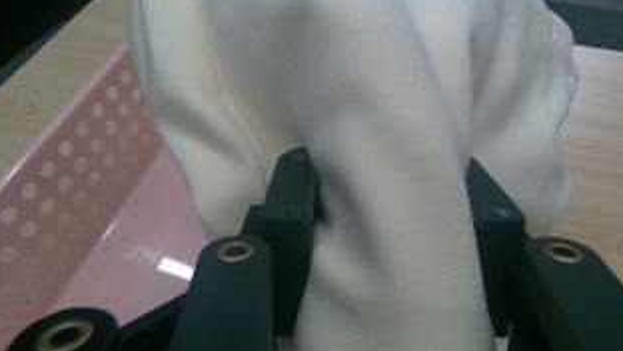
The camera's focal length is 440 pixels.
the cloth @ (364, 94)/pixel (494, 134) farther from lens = pixel (494, 134)
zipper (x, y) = no zipper in this image
